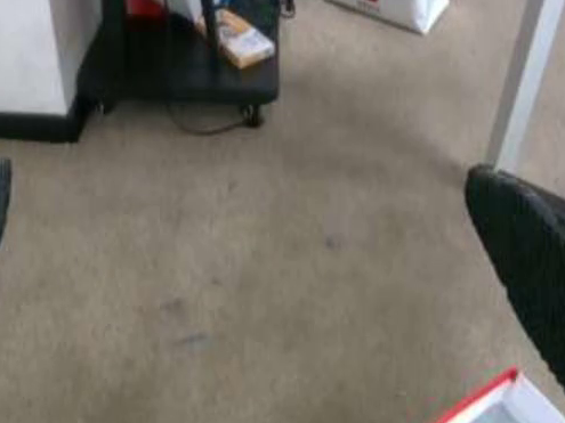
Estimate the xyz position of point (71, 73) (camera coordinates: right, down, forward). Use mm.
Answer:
(-424, -207, 1054)

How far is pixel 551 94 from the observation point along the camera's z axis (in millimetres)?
1297

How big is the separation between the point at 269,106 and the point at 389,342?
508 mm

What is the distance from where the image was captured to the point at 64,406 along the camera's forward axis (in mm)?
718

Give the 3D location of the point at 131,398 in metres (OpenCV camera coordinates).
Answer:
(-0.203, 0.189, 0.738)

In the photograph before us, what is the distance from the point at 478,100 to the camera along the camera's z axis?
1.266 m

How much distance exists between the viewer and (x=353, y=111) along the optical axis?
47.60 inches

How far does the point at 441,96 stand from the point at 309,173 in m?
0.383

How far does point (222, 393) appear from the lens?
759mm

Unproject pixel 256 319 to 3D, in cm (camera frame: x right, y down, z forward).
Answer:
(-4.2, 12.1, 84.2)

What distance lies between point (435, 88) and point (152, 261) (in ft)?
2.386

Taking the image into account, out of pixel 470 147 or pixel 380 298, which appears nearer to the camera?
pixel 380 298

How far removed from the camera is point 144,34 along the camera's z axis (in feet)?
3.930

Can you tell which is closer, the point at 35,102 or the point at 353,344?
the point at 353,344

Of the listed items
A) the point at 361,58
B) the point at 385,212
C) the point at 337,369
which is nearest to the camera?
the point at 337,369

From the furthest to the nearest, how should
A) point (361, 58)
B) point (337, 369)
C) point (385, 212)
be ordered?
point (361, 58), point (385, 212), point (337, 369)

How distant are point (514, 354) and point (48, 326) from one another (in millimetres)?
662

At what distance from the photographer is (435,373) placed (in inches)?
31.81

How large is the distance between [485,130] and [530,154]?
8.9 cm

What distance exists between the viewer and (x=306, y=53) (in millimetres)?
1353

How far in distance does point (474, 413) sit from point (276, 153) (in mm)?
731

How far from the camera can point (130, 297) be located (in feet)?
2.763
